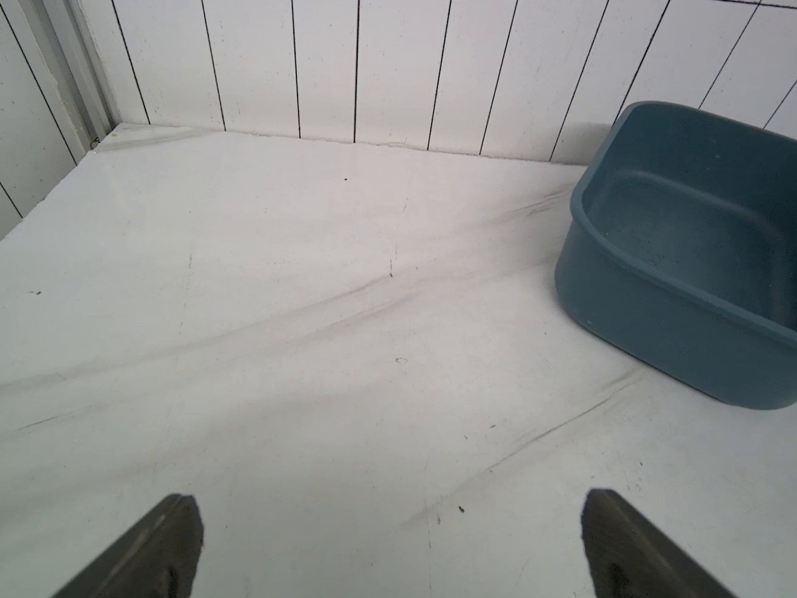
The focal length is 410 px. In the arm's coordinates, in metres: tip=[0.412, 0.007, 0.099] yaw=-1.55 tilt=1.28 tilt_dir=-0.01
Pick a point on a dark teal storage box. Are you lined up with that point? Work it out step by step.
Dark teal storage box: at (724, 268)
Where the gripper would land if it went straight down: (351, 592)
Offset right in the image ≈ 0.276 m
Offset up in the image ≈ 0.190 m
Image right, in the arm's axes = (cos(yaw), sin(yaw)) = (cos(-1.55), sin(-1.55)) = (0.021, -1.000)
Image up, in the arm's axes = (-sin(yaw), cos(yaw)) = (1.000, 0.021)
Move = offset right × image right + offset up × image up = 0.276 × (0.021, -1.000) + 0.190 × (1.000, 0.021) = (0.196, -0.272) m
Target = tip + move = (0.412, 0.007) + (0.196, -0.272) = (0.608, -0.265) m
Length of the move = √(0.196² + (-0.272)²) = 0.335 m
Lined up (within 0.02 m)? 0.335 ≥ 0.02, so no
